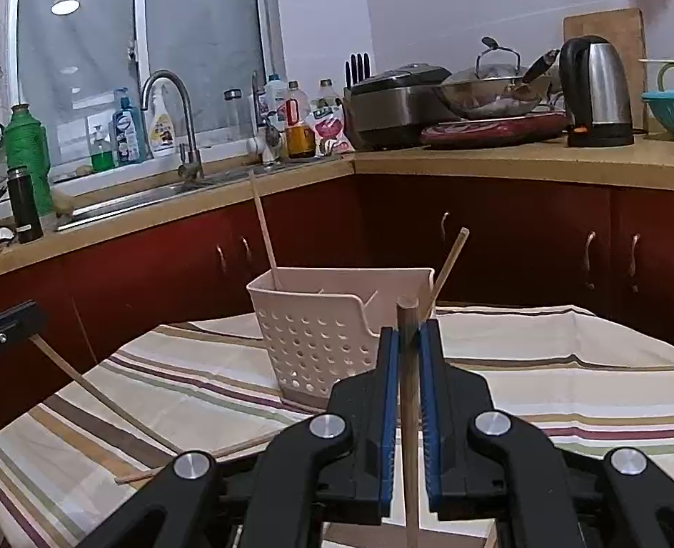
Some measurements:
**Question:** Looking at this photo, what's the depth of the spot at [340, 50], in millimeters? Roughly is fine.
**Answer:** 1676 mm

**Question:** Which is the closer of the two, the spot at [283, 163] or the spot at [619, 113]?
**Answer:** The spot at [619, 113]

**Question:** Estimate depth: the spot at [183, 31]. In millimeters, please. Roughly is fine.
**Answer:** 1465 mm

